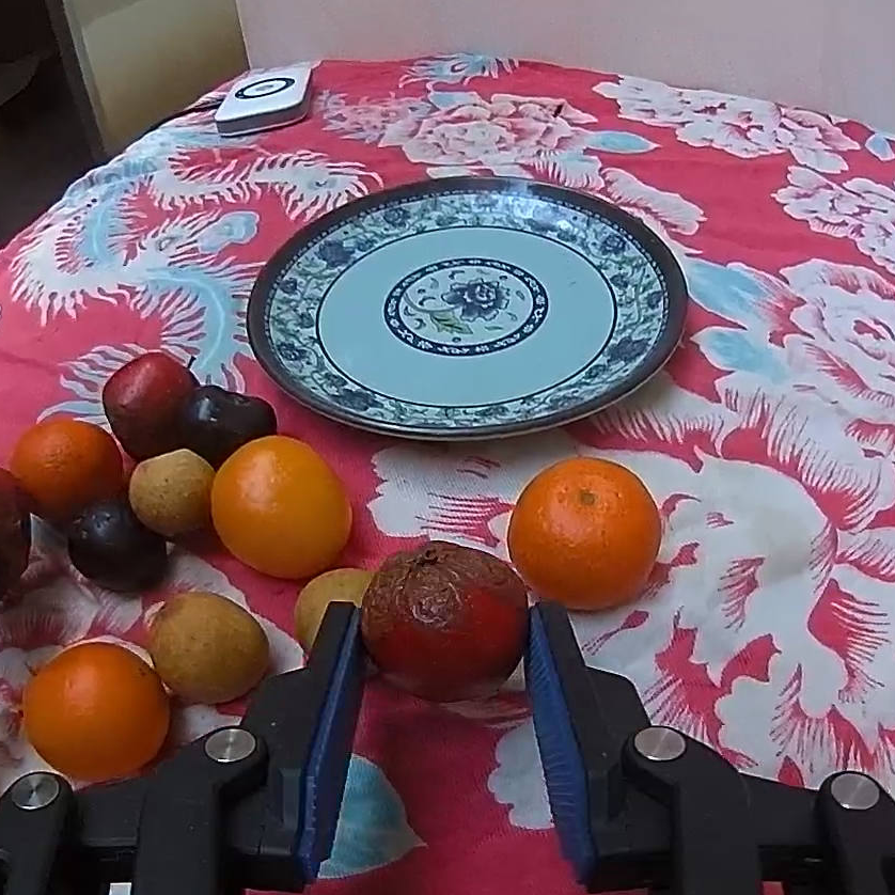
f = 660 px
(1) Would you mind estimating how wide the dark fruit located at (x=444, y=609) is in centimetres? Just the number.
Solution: 2.9
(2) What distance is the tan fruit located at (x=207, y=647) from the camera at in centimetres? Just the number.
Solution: 12.6
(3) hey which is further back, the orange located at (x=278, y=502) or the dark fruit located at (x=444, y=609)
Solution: orange
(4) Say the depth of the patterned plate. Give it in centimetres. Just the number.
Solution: 22.4
